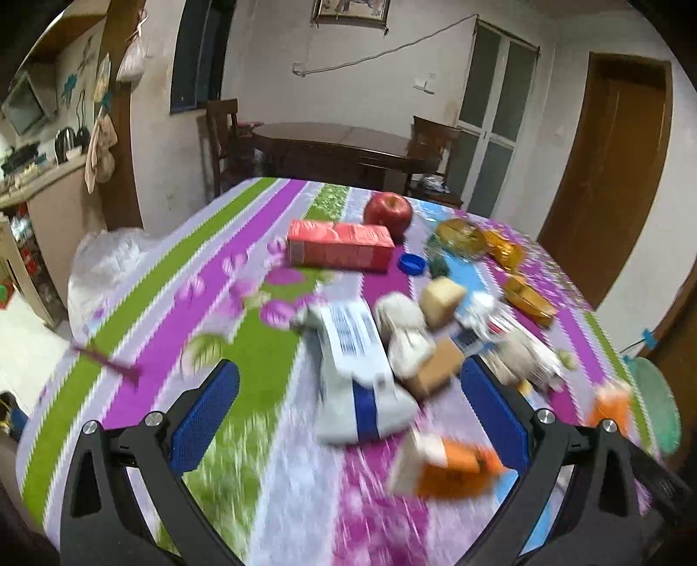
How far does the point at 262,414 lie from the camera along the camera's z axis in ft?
0.56

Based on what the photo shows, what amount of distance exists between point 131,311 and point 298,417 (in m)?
0.21

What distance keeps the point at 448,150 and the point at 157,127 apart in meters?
2.19

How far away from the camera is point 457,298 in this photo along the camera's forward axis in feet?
0.86

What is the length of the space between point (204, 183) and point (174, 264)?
1883mm

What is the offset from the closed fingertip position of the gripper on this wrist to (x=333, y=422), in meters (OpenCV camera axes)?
(-0.011, 0.054, 0.029)

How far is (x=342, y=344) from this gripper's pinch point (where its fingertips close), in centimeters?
5.0

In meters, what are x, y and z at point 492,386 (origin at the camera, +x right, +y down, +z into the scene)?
(0.051, 0.036, 0.082)

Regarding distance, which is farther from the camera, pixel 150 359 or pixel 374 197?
pixel 374 197

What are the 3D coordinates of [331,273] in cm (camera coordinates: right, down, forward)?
(-2.3, -1.7, 32.2)

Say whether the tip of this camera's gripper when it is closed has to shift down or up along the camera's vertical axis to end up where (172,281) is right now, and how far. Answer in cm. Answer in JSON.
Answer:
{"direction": "up", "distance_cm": 4.2}

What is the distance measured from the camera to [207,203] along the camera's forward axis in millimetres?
1870

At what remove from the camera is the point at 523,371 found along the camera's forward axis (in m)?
0.19

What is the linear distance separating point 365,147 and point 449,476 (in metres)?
1.20

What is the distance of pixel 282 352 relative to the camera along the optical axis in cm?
22.0

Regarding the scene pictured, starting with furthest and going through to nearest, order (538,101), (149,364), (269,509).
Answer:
(538,101)
(149,364)
(269,509)

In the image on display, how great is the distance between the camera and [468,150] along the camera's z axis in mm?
2047

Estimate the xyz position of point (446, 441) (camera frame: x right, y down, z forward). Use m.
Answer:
(0.058, 0.093, 0.136)

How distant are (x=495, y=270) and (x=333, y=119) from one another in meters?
2.10

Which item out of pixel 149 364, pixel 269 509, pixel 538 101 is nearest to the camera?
pixel 269 509

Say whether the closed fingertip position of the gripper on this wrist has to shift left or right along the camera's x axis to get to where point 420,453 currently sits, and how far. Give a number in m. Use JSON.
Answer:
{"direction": "right", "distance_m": 0.039}

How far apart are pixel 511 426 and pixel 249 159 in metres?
2.21

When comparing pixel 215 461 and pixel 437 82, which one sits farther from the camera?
pixel 437 82

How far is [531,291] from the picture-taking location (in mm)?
311

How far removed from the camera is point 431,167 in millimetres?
1245

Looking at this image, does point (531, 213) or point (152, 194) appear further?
point (531, 213)

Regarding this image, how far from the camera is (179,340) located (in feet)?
0.68
